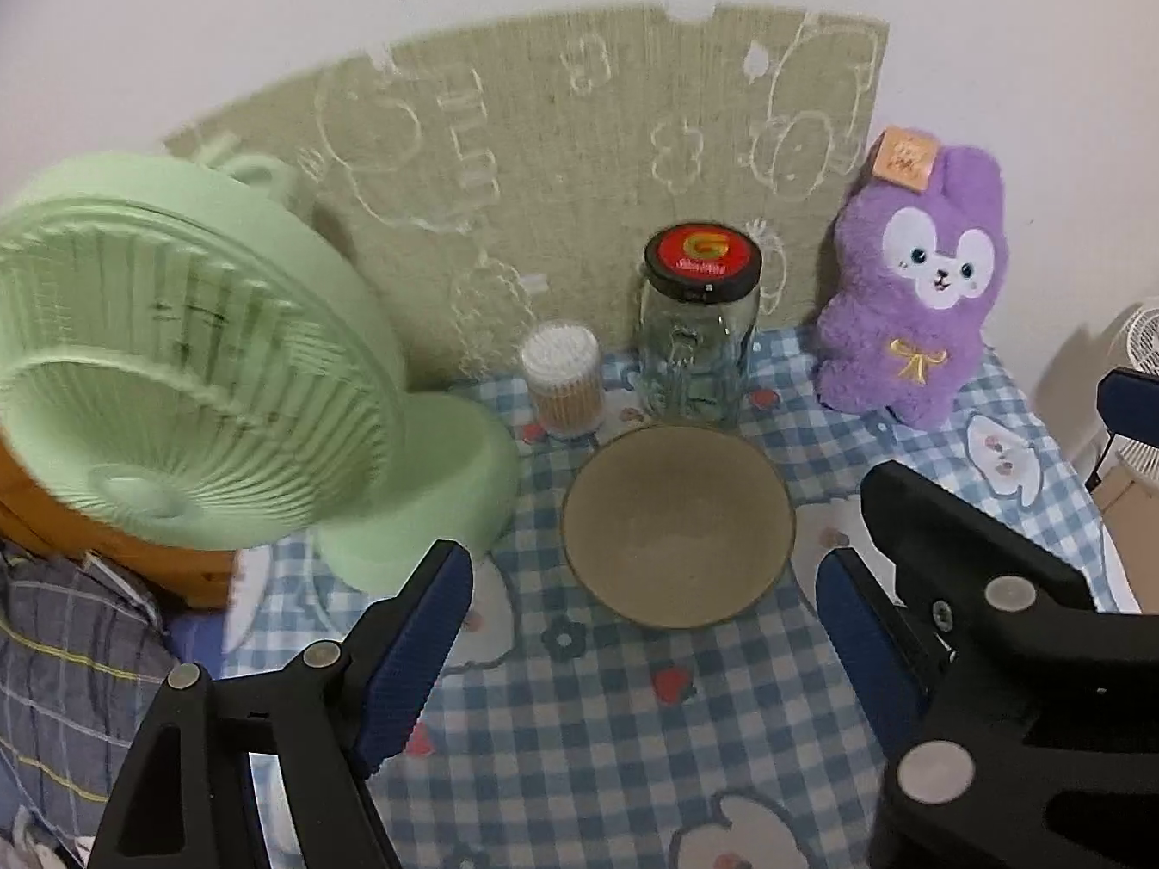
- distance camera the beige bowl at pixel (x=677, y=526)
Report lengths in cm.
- 31.6 cm
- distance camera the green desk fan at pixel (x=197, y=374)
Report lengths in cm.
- 10.7 cm
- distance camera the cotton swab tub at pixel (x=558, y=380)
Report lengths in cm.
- 34.5 cm
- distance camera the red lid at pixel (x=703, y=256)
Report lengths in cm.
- 30.5 cm
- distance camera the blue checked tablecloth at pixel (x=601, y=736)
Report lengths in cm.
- 26.1 cm
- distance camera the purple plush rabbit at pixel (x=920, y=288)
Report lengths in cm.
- 32.0 cm
